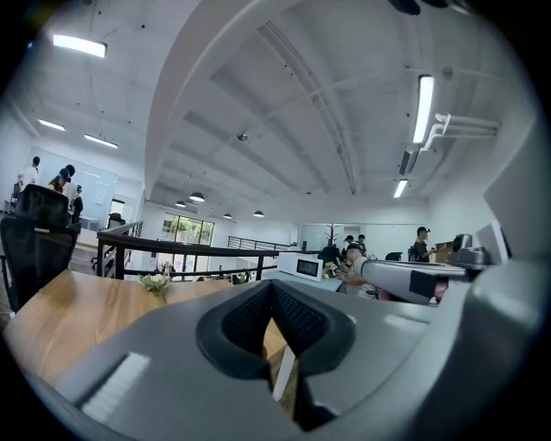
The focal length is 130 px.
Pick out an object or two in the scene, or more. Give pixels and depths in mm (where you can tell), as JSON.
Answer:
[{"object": "microwave", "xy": [298, 267], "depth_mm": 1536}, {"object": "tabletop", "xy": [77, 309]}]

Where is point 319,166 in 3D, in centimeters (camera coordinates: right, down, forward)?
(154.3, -175.3, 406.2)

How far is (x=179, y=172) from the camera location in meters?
4.59

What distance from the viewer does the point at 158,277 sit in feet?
1.96

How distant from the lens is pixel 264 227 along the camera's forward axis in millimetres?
7210

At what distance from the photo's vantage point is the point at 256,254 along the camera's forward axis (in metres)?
1.55

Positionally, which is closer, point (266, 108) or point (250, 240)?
point (266, 108)

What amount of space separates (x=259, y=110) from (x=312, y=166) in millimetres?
2537

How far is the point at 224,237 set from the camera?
24.185 feet

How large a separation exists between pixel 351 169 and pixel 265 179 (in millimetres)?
3405

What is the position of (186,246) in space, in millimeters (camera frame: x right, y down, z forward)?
(-725, 234, 945)

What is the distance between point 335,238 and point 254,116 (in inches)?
227.72

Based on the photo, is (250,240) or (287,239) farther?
(250,240)

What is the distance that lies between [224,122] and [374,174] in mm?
4731

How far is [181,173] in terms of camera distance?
15.228 feet

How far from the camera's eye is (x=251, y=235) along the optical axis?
750.1 centimetres

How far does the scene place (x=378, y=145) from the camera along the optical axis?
95.19 inches

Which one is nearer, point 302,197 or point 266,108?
point 266,108
